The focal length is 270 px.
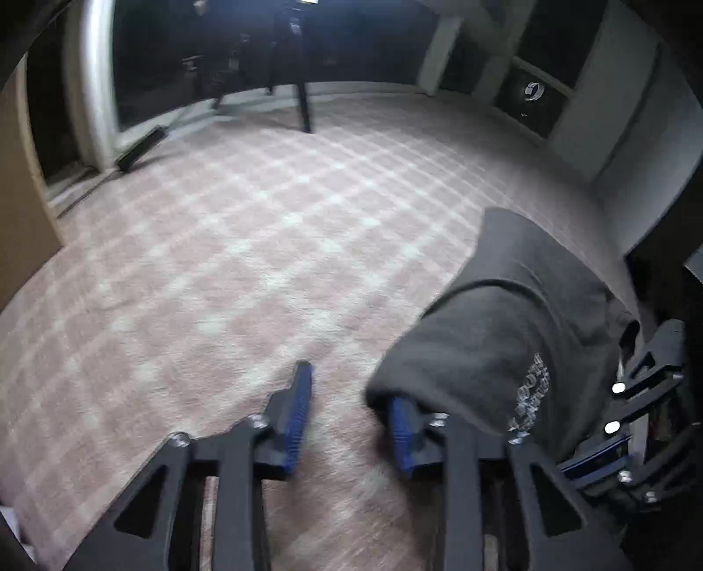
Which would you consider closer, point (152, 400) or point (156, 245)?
point (152, 400)

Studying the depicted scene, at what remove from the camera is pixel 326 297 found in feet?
0.527

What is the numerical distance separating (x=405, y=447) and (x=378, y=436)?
58mm

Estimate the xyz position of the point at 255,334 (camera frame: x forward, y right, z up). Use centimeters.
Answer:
(13.8, -5.0, -2.1)

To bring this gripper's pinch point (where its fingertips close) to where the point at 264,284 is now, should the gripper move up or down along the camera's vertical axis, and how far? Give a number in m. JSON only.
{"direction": "up", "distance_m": 0.041}

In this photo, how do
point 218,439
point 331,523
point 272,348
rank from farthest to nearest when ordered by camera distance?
1. point 272,348
2. point 331,523
3. point 218,439

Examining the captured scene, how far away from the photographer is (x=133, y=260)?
0.147 m

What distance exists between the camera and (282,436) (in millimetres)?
70

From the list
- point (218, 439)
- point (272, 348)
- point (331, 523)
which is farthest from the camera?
point (272, 348)

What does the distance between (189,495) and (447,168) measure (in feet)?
1.220

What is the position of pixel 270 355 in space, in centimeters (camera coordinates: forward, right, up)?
(13.4, -4.1, -3.1)

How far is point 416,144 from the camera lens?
1.069 feet

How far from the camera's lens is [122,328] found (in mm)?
121

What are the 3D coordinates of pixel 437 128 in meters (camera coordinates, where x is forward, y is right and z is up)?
(0.394, 0.155, 0.293)

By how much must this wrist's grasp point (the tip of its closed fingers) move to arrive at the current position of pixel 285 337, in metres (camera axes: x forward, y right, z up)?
(0.011, -0.034, 0.012)

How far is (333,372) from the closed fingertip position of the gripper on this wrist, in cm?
1.1

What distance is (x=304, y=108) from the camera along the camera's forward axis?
29.2cm

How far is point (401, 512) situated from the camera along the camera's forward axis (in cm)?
10.0

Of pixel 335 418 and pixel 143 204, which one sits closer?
pixel 335 418

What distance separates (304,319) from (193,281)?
0.075 meters

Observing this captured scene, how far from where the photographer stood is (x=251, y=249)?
0.171 meters

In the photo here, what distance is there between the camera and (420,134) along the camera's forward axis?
35.6 centimetres

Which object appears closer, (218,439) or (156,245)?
(218,439)

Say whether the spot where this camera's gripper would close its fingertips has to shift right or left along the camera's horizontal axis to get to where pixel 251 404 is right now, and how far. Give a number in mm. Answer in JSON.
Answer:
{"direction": "left", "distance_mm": 47}

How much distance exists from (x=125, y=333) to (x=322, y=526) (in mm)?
152

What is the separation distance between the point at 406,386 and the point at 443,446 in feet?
0.123

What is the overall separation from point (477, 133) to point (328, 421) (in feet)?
1.944
